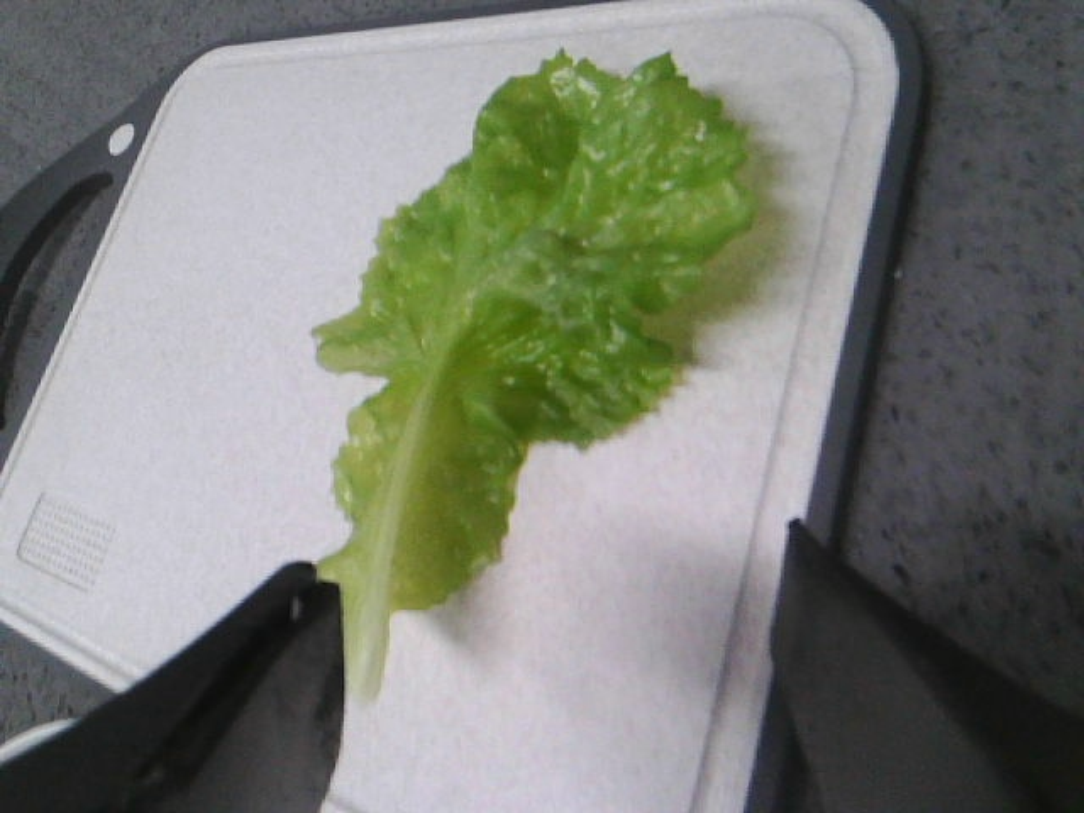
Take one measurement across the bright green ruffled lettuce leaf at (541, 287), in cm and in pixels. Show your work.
Physical size: about 14.1 cm
Edge pixels: (348, 513), (706, 95)
Size in the image = sqrt((706 - 348)^2 + (513 - 95)^2) = 550 px
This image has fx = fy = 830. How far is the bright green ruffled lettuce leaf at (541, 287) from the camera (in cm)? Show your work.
Depth = focal length * physical size / size in the image = 830 * 14.1 / 550 = 21.3 cm
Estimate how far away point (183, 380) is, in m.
0.294
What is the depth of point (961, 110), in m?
0.202
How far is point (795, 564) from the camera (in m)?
0.107
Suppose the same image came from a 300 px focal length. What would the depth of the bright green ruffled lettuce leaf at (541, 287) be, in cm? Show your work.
Depth = focal length * physical size / size in the image = 300 * 14.1 / 550 = 7.7 cm
